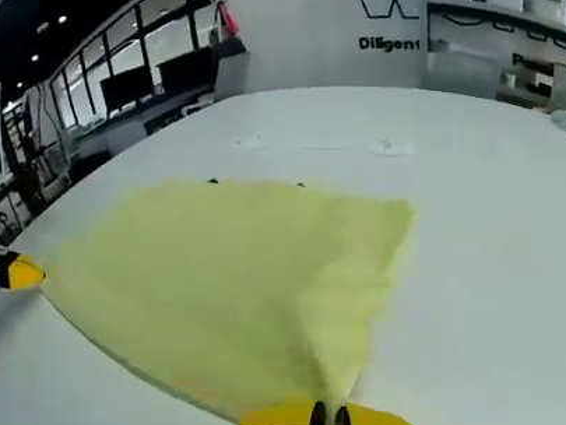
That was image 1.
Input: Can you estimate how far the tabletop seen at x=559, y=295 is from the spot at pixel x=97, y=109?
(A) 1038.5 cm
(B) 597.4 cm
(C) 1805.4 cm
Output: (B)
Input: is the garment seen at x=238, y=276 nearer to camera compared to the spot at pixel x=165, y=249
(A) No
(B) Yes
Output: (B)
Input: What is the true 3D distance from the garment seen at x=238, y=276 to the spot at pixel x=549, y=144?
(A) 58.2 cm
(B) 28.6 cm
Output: (A)
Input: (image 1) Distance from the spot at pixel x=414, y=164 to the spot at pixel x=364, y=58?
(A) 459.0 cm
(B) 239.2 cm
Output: (B)
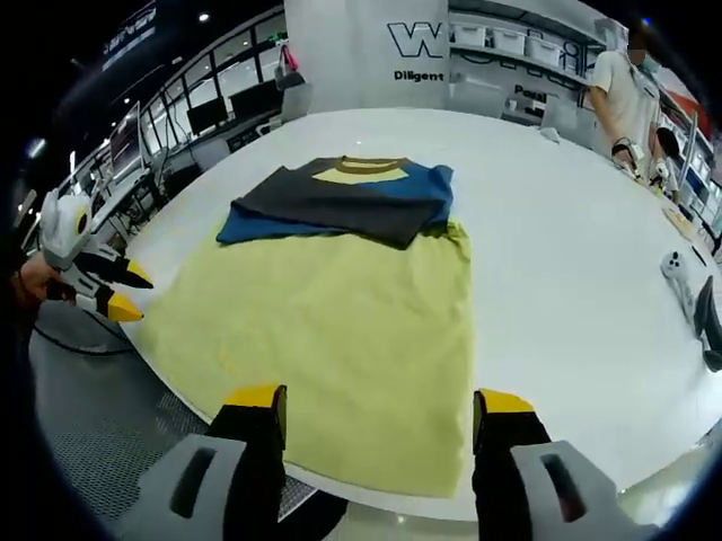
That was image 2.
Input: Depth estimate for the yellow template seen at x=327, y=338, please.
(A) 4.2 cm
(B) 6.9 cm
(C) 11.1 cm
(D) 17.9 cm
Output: (D)
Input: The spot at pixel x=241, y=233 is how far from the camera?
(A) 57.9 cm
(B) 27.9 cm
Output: (B)
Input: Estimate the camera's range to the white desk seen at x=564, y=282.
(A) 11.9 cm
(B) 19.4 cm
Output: (B)
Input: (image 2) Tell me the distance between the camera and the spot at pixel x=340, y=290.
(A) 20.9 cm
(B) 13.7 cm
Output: (A)
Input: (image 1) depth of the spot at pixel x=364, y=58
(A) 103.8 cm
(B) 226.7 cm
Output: (B)
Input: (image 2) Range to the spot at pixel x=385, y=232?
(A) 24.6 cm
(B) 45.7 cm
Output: (A)
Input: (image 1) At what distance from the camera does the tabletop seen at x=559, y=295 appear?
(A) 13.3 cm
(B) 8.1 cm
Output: (A)
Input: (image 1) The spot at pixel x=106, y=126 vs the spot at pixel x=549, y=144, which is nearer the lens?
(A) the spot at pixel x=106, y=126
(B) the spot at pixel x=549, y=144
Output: (B)
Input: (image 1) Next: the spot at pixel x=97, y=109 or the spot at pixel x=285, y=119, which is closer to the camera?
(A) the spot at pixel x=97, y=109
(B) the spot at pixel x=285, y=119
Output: (B)
